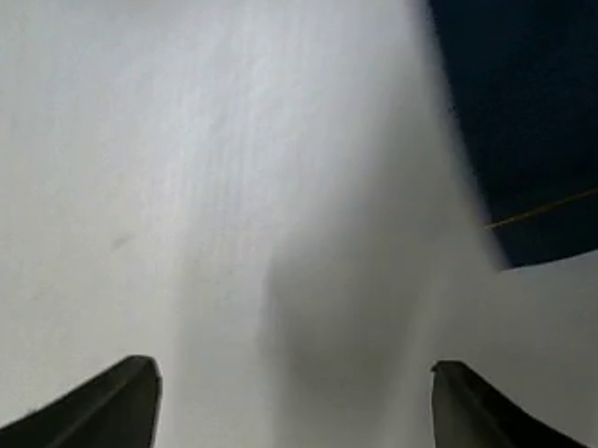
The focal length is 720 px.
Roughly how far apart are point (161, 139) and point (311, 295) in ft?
0.178

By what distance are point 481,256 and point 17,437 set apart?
0.369 ft

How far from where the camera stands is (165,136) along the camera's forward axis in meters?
0.183

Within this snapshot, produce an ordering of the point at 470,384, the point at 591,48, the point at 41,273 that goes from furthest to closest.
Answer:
the point at 41,273, the point at 591,48, the point at 470,384

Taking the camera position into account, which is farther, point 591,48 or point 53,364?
point 53,364

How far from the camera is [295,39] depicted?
17.2 centimetres

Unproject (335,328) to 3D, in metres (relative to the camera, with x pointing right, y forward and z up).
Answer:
(0.009, 0.182, -0.027)

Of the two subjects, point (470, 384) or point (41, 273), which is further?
point (41, 273)

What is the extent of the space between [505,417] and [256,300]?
0.091 m

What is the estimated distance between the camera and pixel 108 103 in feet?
0.607

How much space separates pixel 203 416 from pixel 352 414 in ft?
0.136

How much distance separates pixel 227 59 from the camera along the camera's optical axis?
17.6 cm

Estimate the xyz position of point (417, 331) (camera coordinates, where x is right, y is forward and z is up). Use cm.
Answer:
(3.0, 17.7, -2.7)

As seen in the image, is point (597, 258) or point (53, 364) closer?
point (597, 258)

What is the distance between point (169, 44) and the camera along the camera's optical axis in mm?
179

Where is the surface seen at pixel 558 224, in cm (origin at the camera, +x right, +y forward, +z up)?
(6.0, 16.6, 0.0)

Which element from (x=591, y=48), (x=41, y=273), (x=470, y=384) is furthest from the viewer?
(x=41, y=273)

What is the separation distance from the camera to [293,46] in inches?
6.80

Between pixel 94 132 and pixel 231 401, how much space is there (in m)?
0.079

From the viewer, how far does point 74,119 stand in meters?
0.188

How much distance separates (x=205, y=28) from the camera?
0.579 ft

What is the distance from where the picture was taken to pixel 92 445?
4.34 inches

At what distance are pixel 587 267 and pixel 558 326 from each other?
16 millimetres
